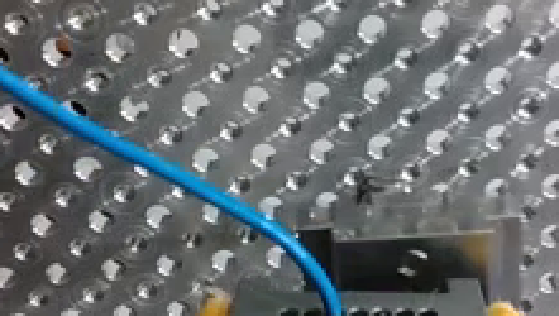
<question>How much farther away does the spot at pixel (74, 266) sit than the spot at pixel (319, 24)?</question>
<answer>3.9 centimeters</answer>
<question>Tell me how far into the scene the spot at pixel (534, 256) sits, measured from the camera.</question>
<answer>27.1 centimeters</answer>
<question>How far away does the spot at pixel (383, 31) sit from the point where this was shot?</question>
<answer>24.4 centimeters</answer>
<question>Give me the depth of the spot at pixel (44, 307).</question>
<answer>29.1 centimeters</answer>
